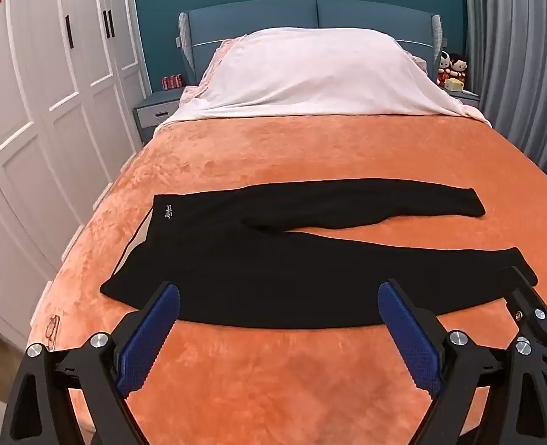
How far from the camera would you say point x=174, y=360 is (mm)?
The camera is 384 millimeters from point x=174, y=360.

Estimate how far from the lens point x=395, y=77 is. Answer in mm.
I'd say 1039 millimeters.

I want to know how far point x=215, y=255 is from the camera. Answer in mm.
Roughly 546 millimeters.

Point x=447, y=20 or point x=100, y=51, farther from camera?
point x=447, y=20

